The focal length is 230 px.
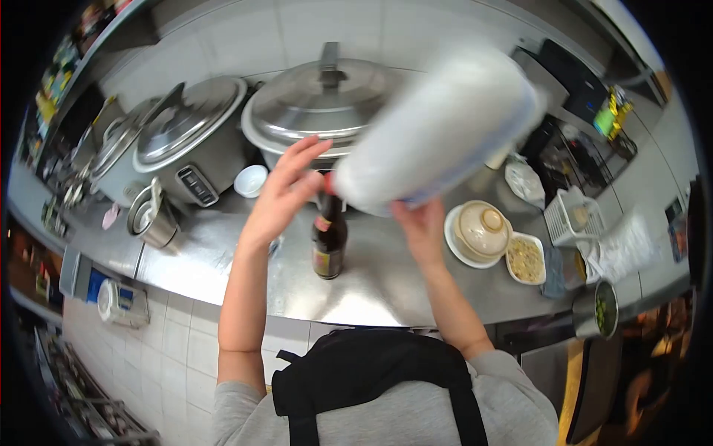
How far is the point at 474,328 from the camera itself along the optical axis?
321mm

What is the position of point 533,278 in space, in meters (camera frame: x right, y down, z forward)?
(0.479, 0.125, 0.475)

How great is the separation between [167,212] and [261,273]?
0.552m

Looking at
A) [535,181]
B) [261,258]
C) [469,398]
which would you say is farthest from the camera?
[535,181]

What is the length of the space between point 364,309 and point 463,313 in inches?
16.84

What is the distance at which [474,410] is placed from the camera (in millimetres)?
149

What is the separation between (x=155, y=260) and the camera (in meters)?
0.542

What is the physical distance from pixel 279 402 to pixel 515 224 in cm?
82.6

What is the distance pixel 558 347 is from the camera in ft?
1.250

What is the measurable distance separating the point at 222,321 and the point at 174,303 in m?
1.541

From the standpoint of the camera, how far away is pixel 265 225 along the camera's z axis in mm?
224

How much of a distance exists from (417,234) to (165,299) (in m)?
1.876

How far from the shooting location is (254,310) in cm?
26.5

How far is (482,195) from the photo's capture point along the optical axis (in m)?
0.759

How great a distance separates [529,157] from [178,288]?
136.2cm

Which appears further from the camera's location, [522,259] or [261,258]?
[522,259]

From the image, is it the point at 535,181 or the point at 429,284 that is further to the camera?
the point at 535,181

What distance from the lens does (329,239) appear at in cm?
40.2

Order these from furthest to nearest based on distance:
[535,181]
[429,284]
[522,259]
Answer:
[535,181] > [522,259] > [429,284]

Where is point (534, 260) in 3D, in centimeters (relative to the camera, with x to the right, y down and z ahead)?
(47.8, 7.7, 47.7)

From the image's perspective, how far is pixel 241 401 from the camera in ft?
0.603

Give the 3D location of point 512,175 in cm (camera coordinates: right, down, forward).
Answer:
(52.2, -19.1, 62.3)
